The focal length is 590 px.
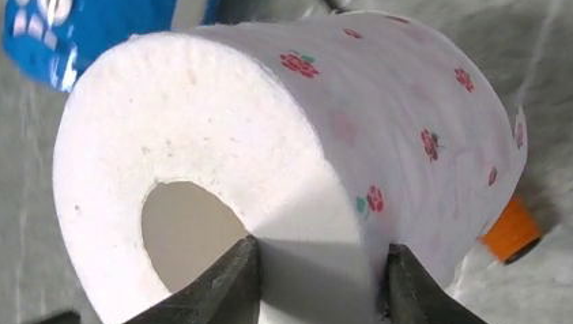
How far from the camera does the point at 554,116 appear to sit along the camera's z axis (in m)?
0.264

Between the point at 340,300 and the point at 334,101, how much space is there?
1.77 inches

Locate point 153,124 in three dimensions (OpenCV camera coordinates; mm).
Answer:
(-32, -9, 149)

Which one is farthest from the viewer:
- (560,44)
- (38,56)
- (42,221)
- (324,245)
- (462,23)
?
(42,221)

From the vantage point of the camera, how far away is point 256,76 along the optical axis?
0.128m

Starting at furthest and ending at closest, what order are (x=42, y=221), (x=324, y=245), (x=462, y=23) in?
(x=42, y=221)
(x=462, y=23)
(x=324, y=245)

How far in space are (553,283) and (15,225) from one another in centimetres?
50.6

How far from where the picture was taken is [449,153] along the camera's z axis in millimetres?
162

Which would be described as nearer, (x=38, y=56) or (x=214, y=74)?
(x=214, y=74)

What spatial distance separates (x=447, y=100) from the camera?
17.2 centimetres

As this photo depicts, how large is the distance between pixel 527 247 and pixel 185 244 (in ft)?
0.554

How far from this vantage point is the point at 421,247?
0.488 feet

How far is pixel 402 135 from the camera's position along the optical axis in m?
0.144

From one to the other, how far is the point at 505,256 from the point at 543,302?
4.3cm

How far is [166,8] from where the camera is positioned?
31.7cm

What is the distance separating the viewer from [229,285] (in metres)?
0.108

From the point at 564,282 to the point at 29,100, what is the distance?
1.513 feet

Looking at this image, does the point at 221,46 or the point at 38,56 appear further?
the point at 38,56

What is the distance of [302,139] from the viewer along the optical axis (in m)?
0.126

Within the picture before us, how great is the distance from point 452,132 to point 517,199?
127mm

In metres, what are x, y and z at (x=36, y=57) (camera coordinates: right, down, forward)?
(-0.131, -0.055, 0.326)

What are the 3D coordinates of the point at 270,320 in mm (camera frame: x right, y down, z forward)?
(-4, 39, 146)
